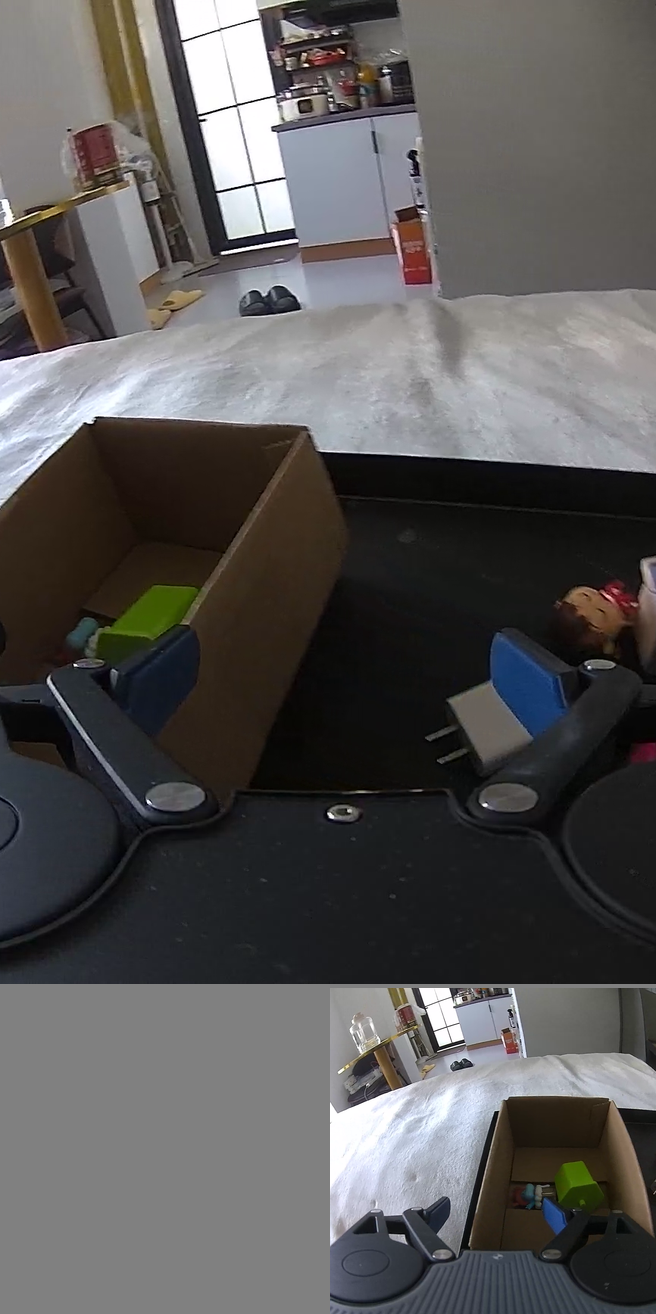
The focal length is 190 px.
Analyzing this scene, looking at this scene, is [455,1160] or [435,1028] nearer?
[455,1160]

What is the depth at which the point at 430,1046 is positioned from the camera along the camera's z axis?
2762 millimetres

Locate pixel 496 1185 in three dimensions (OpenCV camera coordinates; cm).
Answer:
(0.3, 3.5, 19.1)

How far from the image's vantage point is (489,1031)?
224.5cm

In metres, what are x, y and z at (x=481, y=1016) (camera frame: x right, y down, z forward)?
(-0.158, -1.842, 2.076)

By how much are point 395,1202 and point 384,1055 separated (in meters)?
0.935

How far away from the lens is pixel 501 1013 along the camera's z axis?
6.661 ft

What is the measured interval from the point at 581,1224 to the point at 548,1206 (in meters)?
0.045

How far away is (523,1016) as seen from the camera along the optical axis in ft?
3.795

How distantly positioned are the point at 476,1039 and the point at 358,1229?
2824 mm

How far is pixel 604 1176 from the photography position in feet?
0.747

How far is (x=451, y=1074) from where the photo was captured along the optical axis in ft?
2.184

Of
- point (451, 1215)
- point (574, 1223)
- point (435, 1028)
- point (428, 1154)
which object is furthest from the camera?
point (435, 1028)

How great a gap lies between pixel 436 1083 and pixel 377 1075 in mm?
1005

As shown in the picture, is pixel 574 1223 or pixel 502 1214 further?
pixel 502 1214

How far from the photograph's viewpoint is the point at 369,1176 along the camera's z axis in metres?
0.357

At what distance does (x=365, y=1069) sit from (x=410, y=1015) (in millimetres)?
814

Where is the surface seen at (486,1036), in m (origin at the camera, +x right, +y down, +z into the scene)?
(-0.098, -1.637, 2.313)

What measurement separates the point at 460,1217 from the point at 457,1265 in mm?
201

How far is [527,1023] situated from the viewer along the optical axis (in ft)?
3.939

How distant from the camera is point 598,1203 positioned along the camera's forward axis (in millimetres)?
181

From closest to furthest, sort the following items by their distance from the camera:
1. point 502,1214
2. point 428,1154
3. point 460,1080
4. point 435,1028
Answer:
point 502,1214
point 428,1154
point 460,1080
point 435,1028

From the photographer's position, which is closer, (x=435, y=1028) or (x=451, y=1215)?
(x=451, y=1215)
